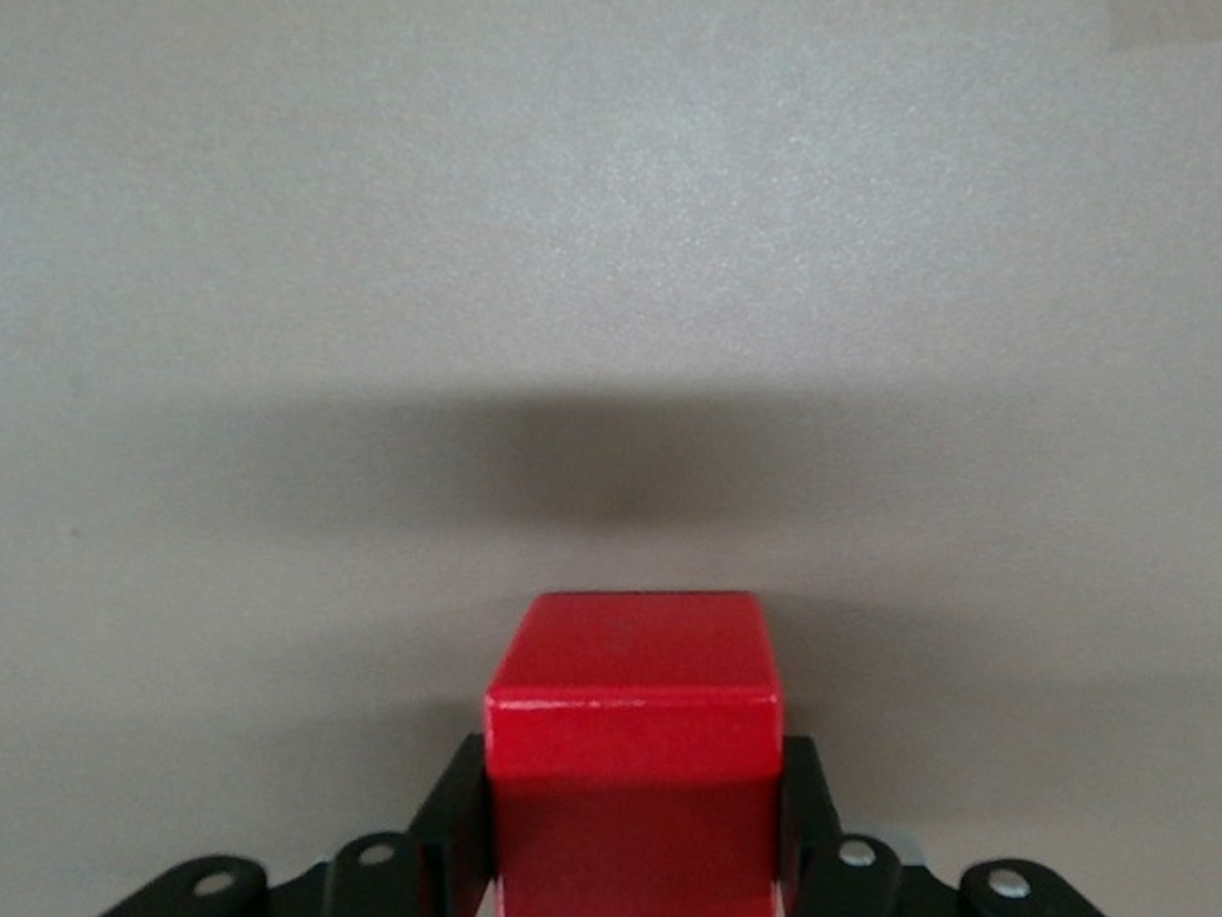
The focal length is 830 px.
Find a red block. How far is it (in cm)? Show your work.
Location: (632, 704)
Endpoints: (489, 769), (779, 769)
Span in pixels = 779 - 489 = 290 px
Real span: about 4.8 cm
Depth = focal length * real span / span in pixels = 830 * 4.8 / 290 = 13.7 cm
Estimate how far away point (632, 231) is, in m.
0.17
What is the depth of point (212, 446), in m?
0.17
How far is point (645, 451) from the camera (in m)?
0.18
